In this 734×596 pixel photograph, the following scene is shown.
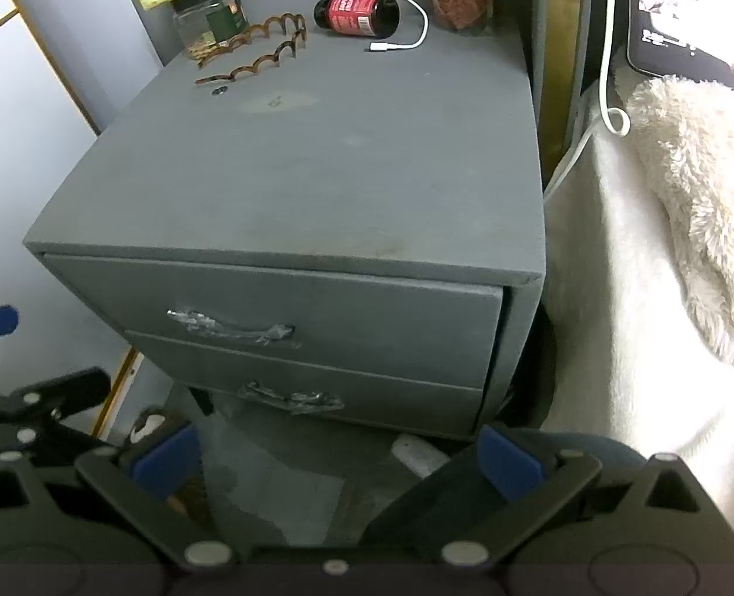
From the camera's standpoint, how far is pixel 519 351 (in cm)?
31.2

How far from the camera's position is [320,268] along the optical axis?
0.887 feet

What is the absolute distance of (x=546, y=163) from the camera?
386 mm

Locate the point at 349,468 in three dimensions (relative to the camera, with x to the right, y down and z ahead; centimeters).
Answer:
(-2.6, 27.9, 68.0)

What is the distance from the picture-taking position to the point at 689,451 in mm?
178

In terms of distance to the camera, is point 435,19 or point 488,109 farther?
point 435,19

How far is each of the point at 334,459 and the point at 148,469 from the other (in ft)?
2.142

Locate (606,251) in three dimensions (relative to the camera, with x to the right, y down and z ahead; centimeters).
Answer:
(16.6, -3.4, 26.9)

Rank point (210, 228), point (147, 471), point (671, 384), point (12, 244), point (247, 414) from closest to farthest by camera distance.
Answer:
point (147, 471)
point (671, 384)
point (210, 228)
point (12, 244)
point (247, 414)

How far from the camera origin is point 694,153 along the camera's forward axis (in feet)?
0.672

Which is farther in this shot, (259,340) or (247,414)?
(247,414)

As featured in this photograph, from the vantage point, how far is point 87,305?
0.433m

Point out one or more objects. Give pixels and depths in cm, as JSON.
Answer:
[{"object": "like handle", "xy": [289, 398], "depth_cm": 52.5}]

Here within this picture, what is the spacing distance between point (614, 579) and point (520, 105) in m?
0.348

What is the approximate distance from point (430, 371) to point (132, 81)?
2.144 ft

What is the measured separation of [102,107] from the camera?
589mm

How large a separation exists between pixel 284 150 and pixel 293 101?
0.254 ft

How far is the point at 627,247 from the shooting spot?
0.835ft
